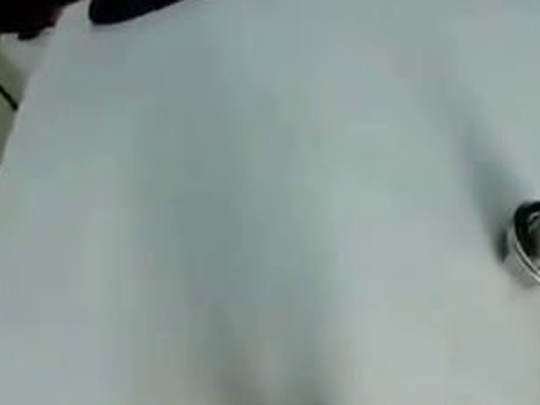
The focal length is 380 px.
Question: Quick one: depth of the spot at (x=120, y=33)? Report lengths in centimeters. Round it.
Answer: 26 centimeters.

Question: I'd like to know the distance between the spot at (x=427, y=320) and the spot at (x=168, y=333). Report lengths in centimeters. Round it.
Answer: 10 centimeters.

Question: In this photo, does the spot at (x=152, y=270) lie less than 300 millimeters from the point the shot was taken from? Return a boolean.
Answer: True

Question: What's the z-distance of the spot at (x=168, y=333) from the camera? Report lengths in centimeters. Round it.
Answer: 14 centimeters.

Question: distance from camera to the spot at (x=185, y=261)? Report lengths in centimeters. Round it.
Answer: 15 centimeters.

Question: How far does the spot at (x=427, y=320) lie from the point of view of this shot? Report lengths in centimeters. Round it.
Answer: 13 centimeters.

